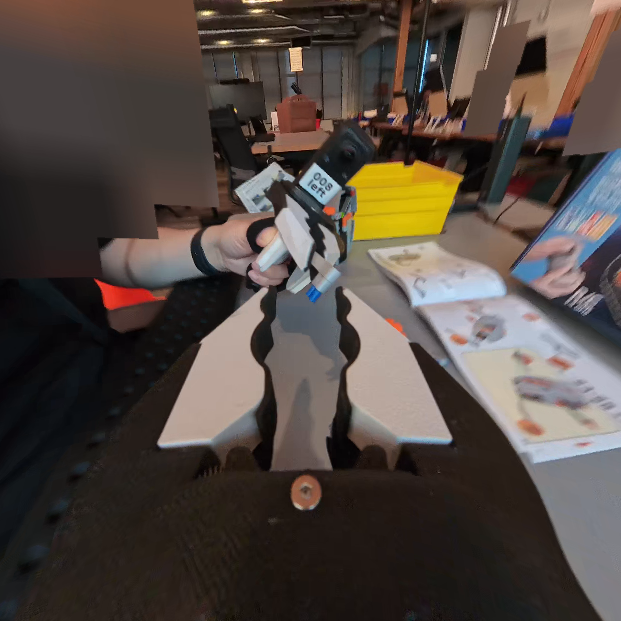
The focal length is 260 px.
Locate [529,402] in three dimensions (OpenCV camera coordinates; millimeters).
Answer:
(179, 76, 213)

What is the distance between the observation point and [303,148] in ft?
5.024

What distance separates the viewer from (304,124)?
247.2 centimetres

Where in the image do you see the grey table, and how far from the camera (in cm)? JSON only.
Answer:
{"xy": [302, 336], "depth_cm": 30.0}

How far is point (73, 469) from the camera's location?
177mm

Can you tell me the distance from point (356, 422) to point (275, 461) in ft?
0.495

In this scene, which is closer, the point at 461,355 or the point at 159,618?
the point at 159,618

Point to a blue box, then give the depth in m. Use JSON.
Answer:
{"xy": [571, 235], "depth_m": 0.285}

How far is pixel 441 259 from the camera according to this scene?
0.413m

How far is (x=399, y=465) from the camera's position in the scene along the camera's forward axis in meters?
0.065

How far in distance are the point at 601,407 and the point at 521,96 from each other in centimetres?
276.2

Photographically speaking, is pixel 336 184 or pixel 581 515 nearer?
pixel 581 515

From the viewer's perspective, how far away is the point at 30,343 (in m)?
0.209

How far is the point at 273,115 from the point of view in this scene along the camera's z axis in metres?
3.658

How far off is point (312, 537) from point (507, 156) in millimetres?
808

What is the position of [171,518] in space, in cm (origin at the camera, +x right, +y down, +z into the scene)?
(-2.5, 3.7, 4.7)

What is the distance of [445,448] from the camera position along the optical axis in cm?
6.1

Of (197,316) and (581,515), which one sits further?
(197,316)

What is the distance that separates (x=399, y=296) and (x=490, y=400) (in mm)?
167
